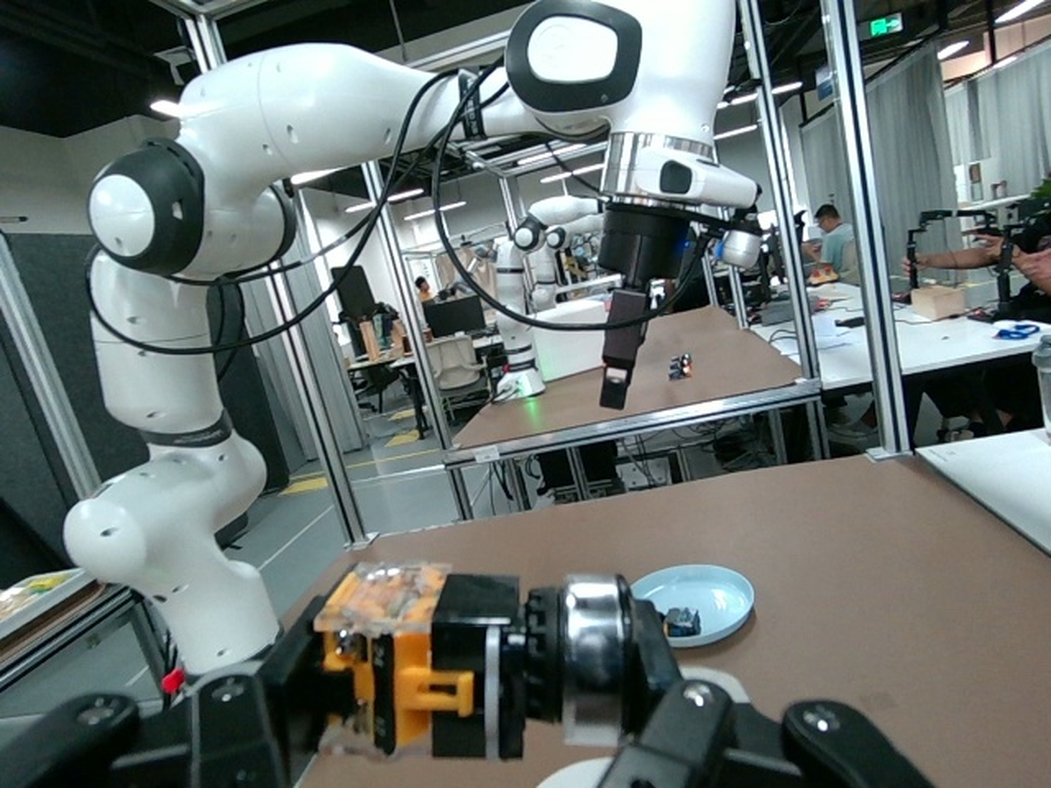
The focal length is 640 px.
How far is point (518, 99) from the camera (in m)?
0.539
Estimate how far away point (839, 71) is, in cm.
113.3
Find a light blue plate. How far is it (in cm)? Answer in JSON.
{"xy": [716, 591], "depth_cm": 89.3}
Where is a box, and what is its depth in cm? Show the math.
Pixel: (936, 302)
Edges: (912, 302), (964, 302)
Size in the image = 964 - 912 = 52 px
Actual size ≈ 18.6 cm
Distance from the camera = focal length * actual size / size in the image = 640 * 18.6 / 52 = 228.9 cm
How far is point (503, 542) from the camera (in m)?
1.262
